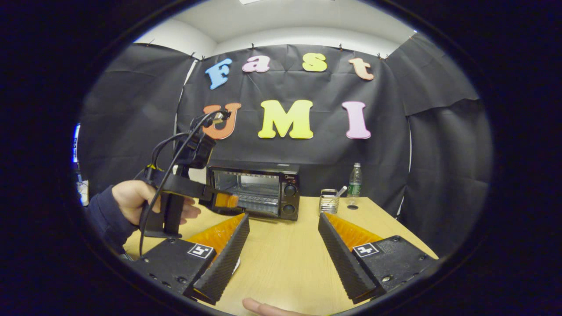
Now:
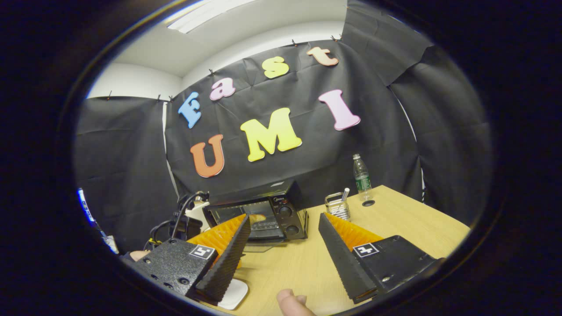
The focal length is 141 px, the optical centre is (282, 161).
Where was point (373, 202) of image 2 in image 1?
[356, 207]
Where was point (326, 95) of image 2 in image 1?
[350, 103]
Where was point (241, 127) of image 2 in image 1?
[262, 104]
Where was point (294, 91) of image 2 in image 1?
[323, 89]
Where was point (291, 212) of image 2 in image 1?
[295, 192]
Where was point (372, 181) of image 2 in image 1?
[361, 190]
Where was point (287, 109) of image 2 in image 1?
[310, 103]
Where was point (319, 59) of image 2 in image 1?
[358, 70]
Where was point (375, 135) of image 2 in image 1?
[376, 153]
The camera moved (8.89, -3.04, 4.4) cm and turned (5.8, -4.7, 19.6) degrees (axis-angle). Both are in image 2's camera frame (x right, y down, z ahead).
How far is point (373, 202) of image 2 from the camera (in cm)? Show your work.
Match in image 1: (356, 207)
Lens distortion: too large to triangulate
Depth ≈ 44.8 cm
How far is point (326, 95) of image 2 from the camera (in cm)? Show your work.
Match in image 1: (350, 103)
Lens distortion: too large to triangulate
Depth ≈ 76.1 cm
